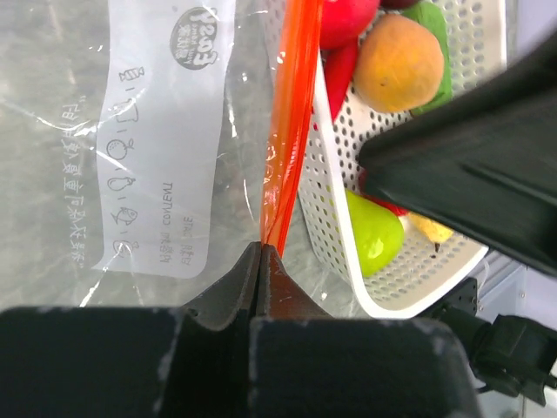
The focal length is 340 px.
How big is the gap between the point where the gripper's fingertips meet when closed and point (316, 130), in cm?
11.4

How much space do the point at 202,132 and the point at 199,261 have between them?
0.340ft

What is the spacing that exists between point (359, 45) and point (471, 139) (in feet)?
0.74

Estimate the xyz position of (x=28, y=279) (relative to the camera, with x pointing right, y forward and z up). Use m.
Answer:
(-0.160, 0.217, -0.044)

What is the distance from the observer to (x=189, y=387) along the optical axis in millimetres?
42

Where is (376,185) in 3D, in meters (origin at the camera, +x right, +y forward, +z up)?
(0.037, 0.126, 0.010)

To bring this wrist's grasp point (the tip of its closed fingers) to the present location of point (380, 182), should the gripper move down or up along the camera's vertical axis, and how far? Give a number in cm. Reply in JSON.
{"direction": "up", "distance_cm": 2.8}

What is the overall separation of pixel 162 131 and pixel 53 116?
6.7 centimetres

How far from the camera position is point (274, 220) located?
0.15 m

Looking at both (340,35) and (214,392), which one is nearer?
(214,392)

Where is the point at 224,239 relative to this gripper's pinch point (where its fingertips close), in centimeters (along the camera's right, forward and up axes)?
(-3.9, 14.0, -0.7)

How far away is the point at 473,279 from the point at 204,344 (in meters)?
0.58

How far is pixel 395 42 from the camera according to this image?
0.897 feet

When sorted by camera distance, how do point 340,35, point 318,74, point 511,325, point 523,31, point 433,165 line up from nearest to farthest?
point 433,165, point 318,74, point 340,35, point 511,325, point 523,31

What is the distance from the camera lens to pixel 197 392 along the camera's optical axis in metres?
0.05

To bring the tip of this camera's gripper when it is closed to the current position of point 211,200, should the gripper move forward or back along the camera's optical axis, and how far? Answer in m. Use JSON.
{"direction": "forward", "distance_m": 0.128}

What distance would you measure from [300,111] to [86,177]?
0.16 meters

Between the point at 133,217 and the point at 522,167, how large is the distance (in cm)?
23.0

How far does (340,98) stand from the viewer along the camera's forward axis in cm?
29.0

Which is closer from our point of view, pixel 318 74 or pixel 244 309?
pixel 244 309

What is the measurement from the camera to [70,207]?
0.22 metres

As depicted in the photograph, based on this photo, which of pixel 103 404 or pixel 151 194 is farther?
pixel 151 194

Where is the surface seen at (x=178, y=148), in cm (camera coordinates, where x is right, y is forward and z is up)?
(-7.4, 25.6, 4.7)

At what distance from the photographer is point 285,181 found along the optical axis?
146mm

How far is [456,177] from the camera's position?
120 mm

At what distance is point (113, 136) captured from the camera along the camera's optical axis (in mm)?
231

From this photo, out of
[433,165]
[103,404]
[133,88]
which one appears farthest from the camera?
[133,88]
